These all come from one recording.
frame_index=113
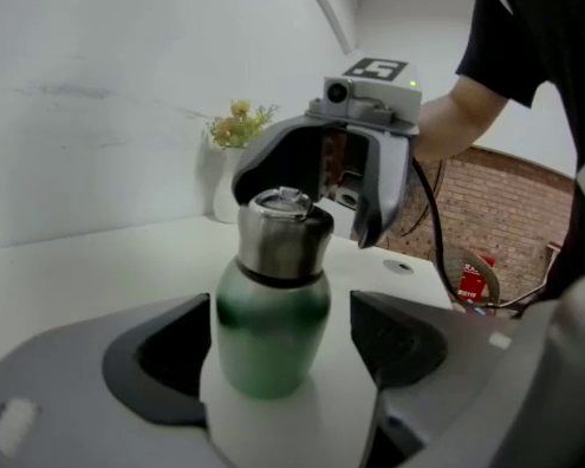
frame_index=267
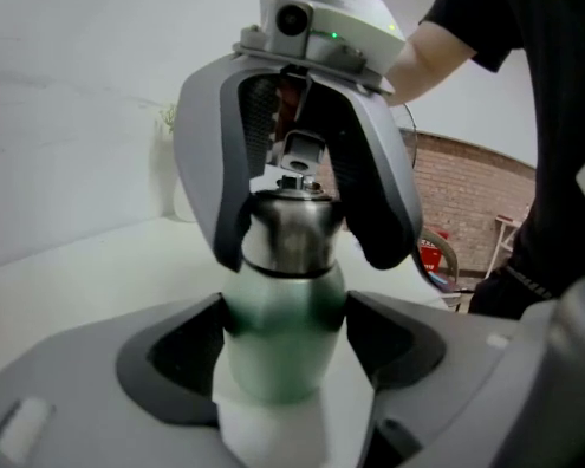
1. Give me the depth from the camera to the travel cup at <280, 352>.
~8.6 cm
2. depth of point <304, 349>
~8.7 cm
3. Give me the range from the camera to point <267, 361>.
~8.7 cm
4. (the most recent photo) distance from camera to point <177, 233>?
~34.4 cm
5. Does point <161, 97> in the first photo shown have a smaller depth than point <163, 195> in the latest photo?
yes
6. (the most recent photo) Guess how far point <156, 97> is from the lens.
~28.1 cm
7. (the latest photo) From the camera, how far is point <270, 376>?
~8.8 cm
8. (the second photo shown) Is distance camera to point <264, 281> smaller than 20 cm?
yes
